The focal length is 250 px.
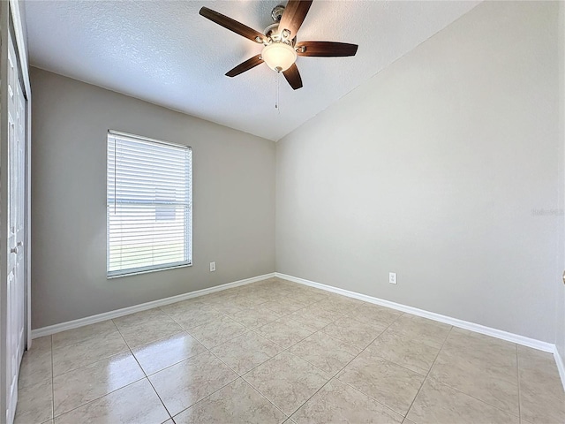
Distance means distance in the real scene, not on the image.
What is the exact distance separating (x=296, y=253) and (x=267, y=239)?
57 centimetres

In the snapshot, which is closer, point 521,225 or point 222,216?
point 521,225

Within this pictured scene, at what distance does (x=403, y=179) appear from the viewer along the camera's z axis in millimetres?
2906

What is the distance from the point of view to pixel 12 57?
1.32m

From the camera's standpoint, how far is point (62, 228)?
2.37 meters

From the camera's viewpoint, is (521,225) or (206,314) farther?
(206,314)

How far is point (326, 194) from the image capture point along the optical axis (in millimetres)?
3654

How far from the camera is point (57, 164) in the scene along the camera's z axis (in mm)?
2346

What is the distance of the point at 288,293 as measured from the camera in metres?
3.50

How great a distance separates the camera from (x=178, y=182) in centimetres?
323

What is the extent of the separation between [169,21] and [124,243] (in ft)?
7.26

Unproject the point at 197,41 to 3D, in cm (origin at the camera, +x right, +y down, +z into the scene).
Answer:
(-75, -150, 218)

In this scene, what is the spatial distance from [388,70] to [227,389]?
3.54 meters

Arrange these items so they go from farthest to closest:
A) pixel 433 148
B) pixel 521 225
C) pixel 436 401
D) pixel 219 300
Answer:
pixel 219 300, pixel 433 148, pixel 521 225, pixel 436 401

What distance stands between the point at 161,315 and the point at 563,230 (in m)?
3.75

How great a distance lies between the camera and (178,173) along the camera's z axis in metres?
3.23

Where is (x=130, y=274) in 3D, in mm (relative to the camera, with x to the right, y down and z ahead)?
(-1721, 703, 2785)

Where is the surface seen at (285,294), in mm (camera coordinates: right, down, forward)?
(43, 1160, 3463)

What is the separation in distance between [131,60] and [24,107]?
36.0 inches

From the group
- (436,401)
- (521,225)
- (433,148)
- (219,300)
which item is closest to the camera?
(436,401)

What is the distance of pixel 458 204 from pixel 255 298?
103 inches

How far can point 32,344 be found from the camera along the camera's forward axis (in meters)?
2.11

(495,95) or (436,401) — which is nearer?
(436,401)
